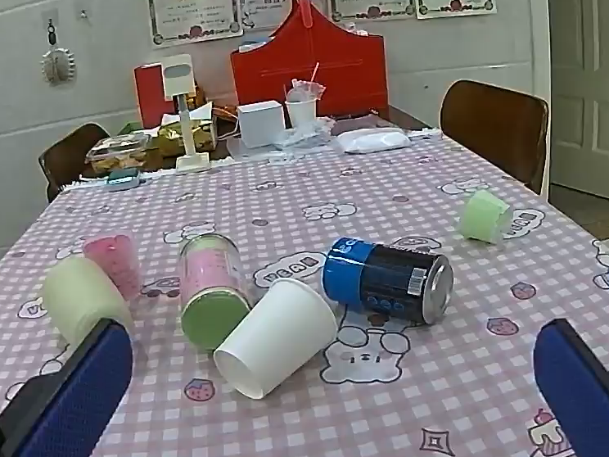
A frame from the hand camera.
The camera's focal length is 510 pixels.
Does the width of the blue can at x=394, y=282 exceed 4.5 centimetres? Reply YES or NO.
YES
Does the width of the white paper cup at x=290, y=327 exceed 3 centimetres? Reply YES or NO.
YES
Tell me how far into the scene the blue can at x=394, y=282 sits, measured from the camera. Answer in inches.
approx. 17.3 inches
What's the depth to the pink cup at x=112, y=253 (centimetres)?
approx. 51.5 centimetres
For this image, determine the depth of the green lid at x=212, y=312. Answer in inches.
approx. 16.7 inches
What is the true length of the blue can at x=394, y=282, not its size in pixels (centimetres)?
approx. 12.1 centimetres
